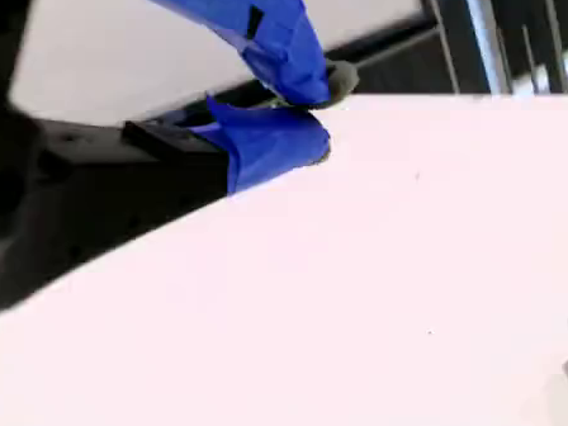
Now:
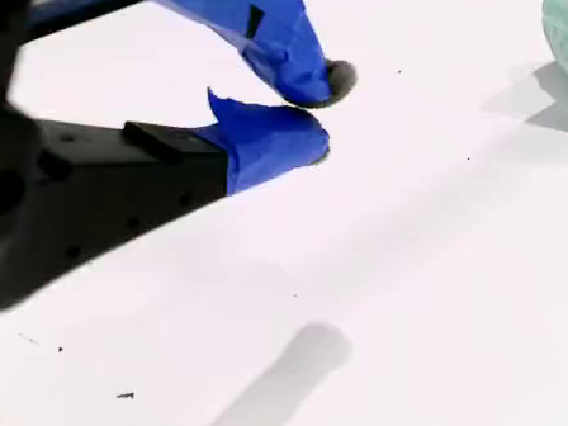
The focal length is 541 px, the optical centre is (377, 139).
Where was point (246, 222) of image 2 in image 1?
out of view
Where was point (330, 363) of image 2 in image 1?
out of view
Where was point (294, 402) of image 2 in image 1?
out of view
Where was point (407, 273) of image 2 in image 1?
out of view
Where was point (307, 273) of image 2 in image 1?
out of view
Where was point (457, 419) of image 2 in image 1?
out of view
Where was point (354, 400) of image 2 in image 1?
out of view
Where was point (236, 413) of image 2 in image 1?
out of view
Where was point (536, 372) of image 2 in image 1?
out of view
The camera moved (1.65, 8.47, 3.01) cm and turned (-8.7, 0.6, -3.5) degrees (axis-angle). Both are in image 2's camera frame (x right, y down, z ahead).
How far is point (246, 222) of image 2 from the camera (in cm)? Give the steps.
In image 1: out of view, so can't triangulate
Estimated depth ≈ 19.4 cm
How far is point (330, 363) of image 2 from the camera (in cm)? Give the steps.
In image 1: out of view, so can't triangulate
Estimated depth ≈ 12.8 cm
